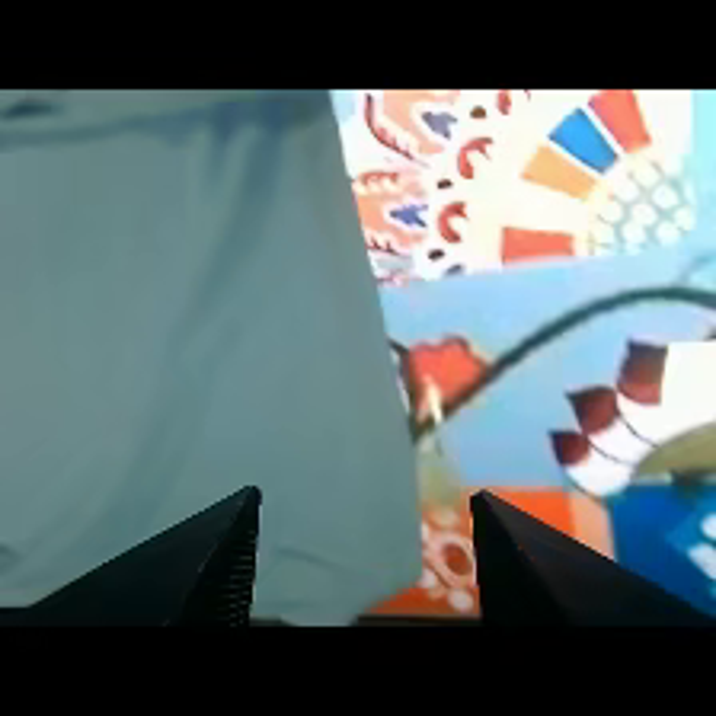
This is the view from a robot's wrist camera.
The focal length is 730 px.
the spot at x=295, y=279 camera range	0.383 m.
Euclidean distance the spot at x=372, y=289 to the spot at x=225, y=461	0.144 m.
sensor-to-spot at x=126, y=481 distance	0.470 m.
